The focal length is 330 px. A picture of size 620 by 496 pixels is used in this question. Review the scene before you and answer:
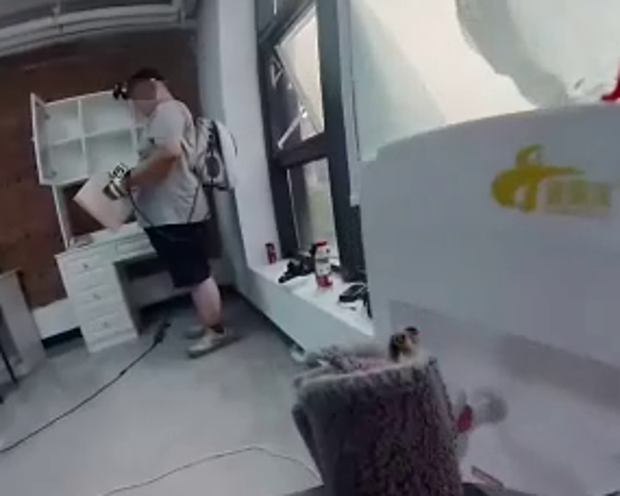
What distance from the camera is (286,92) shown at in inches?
88.23

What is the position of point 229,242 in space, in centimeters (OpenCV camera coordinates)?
(-66.7, -5.3, 286.8)

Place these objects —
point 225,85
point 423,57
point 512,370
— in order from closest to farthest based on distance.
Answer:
point 512,370 → point 423,57 → point 225,85

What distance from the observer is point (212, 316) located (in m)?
2.070

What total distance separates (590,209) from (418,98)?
3.799ft

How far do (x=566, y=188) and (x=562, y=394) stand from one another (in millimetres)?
112

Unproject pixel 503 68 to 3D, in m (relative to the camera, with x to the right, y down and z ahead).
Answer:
(0.135, -0.146, 0.217)

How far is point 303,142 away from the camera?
1.954 meters

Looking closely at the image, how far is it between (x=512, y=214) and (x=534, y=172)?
0.073 feet

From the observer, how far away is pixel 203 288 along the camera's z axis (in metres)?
2.038

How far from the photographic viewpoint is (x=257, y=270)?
2.248 metres

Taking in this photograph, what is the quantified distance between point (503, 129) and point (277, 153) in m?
2.301

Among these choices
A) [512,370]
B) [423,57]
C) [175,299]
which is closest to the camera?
[512,370]

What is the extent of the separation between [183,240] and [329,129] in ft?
3.367

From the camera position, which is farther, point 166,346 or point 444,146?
point 166,346

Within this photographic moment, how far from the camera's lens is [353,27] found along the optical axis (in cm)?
139.7

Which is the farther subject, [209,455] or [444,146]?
[209,455]

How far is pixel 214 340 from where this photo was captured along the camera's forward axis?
6.690 feet

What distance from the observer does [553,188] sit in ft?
0.385

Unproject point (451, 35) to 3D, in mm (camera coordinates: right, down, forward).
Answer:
(391, -690, 930)

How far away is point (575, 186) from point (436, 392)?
109mm

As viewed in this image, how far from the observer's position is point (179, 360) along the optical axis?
1974 mm

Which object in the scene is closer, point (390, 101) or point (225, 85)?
point (390, 101)
